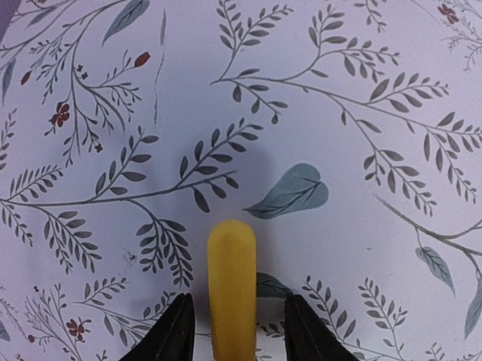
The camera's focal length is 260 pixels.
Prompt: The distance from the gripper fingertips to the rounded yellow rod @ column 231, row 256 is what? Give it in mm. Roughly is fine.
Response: ~26 millimetres.

